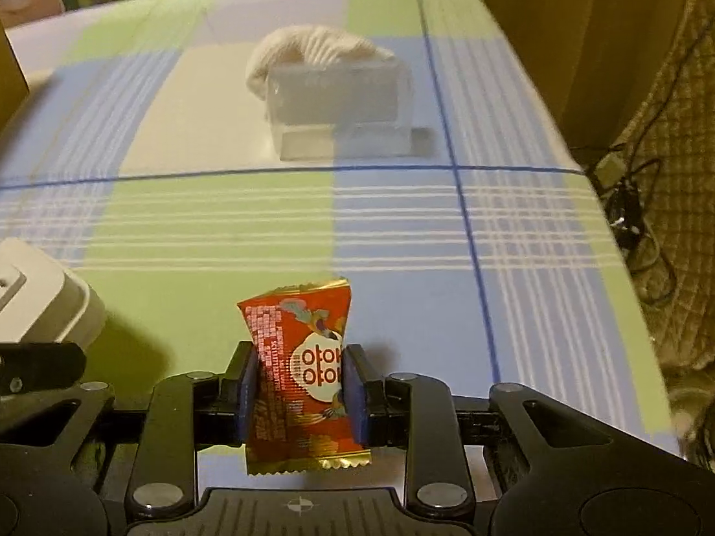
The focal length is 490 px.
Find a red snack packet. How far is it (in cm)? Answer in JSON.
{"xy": [302, 426], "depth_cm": 12.7}
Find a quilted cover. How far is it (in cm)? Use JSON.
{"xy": [708, 234], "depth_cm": 50.2}
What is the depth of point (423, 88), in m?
0.342
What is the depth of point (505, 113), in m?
0.317
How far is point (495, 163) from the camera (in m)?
0.286
